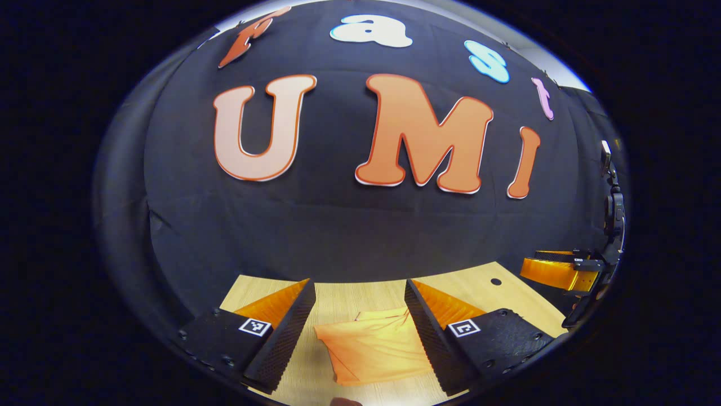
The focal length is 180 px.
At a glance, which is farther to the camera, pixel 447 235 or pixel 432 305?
pixel 447 235

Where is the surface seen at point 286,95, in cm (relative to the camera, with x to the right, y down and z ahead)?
(-16.8, -29.0, 31.6)

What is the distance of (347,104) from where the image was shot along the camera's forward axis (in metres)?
0.343

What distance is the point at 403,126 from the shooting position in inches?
14.52

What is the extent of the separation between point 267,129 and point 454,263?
789 mm

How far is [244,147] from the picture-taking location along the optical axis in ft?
1.175

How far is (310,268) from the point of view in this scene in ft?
1.695

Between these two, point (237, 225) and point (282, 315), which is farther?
point (237, 225)

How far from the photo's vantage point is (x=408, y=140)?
15.12 inches

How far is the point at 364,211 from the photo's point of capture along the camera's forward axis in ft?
1.478

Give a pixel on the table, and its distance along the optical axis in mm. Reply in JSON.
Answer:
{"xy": [343, 299], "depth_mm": 492}

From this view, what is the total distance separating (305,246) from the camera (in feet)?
1.572

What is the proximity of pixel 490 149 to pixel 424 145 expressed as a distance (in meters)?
0.235

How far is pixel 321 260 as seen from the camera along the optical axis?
506 mm

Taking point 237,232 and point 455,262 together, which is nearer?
point 237,232

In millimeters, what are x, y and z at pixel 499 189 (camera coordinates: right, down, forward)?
(455, -62, 458)

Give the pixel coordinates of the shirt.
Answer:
[374, 349]

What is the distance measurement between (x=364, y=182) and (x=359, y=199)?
49mm

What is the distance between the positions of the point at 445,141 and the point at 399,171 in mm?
155
